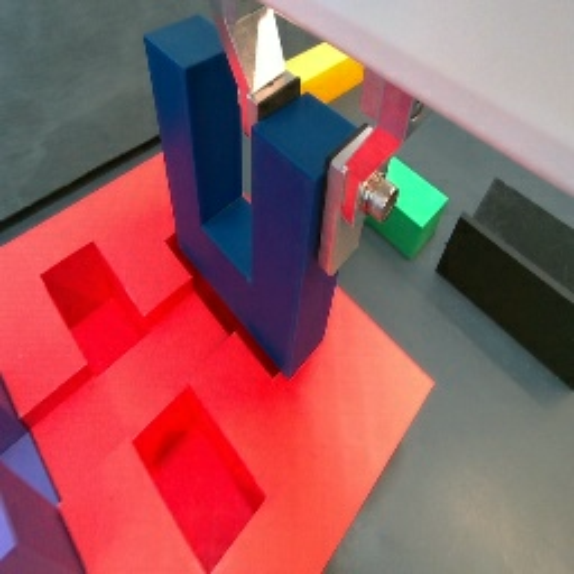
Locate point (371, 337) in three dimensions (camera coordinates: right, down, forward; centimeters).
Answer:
(5.3, 2.1, 20.5)

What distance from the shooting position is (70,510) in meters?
0.15

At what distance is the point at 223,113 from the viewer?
170 mm

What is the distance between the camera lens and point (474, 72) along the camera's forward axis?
6.1 centimetres

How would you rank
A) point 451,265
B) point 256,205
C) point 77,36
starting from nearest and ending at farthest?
point 256,205, point 451,265, point 77,36

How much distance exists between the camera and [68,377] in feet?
0.60

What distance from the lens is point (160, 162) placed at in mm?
271

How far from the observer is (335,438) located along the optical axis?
0.17 m

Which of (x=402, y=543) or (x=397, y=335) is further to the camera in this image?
(x=397, y=335)

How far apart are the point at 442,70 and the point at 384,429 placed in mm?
143

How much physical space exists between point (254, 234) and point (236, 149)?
0.05 m

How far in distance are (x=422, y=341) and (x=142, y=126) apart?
0.31 meters

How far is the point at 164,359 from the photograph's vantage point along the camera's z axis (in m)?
0.20

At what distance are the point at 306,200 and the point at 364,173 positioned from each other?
22 millimetres

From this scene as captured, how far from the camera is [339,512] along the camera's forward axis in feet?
0.52

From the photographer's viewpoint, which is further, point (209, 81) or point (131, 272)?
point (131, 272)

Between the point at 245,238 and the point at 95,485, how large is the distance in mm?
115

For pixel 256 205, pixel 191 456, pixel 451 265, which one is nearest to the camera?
pixel 256 205

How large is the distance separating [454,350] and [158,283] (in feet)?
0.72

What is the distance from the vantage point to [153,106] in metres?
0.36

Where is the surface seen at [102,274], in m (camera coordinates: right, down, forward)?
(-0.125, -0.008, 0.244)

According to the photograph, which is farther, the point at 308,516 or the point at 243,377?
the point at 243,377

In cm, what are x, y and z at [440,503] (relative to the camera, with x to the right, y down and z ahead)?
(9.9, 9.9, 21.5)
